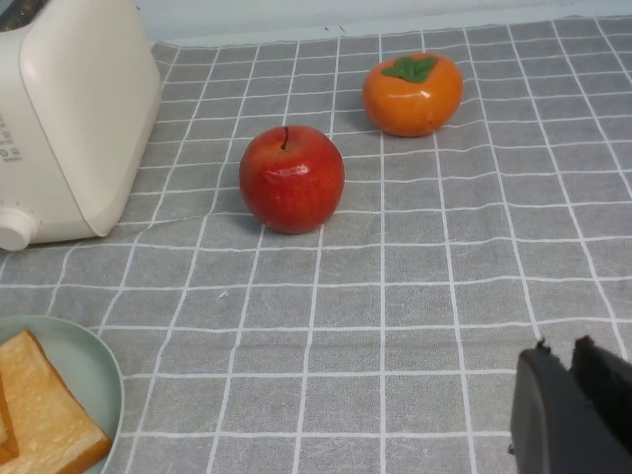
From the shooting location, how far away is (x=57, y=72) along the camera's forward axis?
415 mm

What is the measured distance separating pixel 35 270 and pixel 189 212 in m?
0.13

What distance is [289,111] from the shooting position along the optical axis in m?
0.64

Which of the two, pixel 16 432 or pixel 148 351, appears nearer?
pixel 16 432

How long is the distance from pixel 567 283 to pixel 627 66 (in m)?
0.33

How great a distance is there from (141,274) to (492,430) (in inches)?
11.21

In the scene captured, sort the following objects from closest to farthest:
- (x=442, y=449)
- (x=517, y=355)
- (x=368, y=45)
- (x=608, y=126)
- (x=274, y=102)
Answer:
(x=442, y=449)
(x=517, y=355)
(x=608, y=126)
(x=274, y=102)
(x=368, y=45)

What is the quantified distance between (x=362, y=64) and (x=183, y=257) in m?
0.35

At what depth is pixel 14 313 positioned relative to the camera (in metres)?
0.46

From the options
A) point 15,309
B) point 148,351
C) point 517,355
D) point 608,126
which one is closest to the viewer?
point 517,355

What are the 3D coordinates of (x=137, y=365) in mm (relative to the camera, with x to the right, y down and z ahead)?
(-120, 87, 405)

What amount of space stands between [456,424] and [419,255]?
0.14 m

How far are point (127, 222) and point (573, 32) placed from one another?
0.54 meters

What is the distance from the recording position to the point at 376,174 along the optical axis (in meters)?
0.54

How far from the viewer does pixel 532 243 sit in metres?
0.45

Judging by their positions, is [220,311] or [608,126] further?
[608,126]

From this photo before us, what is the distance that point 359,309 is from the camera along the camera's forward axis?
16.68 inches

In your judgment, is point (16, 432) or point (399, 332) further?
point (399, 332)

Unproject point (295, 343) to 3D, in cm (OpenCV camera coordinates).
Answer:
(-1.4, 7.3, 40.7)

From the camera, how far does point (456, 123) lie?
1.917 feet

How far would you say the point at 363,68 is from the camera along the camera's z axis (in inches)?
27.32

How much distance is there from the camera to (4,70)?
39.2 centimetres

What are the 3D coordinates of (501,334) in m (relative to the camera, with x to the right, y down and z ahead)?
(0.122, 0.064, 0.390)
